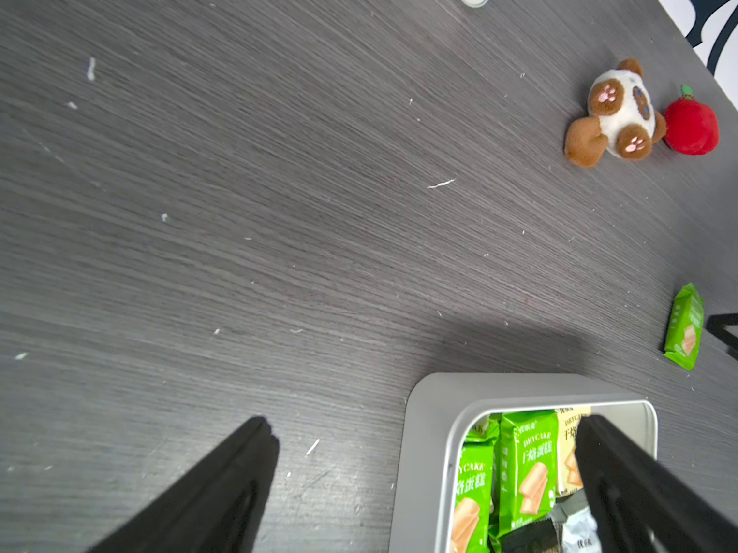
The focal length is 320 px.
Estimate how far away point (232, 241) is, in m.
0.170
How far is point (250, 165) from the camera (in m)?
0.176
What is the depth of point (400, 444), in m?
0.210
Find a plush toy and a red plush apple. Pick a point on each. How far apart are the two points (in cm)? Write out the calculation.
Plush toy: at (622, 129), depth ≈ 28.7 cm
Red plush apple: at (693, 135), depth ≈ 35.5 cm
Difference in the image plane ≈ 12.3 cm
Depth difference = 35.5 - 28.7 = 6.8 cm
Total distance = √(difference in the image plane² + depth difference²) = √(12.3² + 6.8²) = 14.1 cm
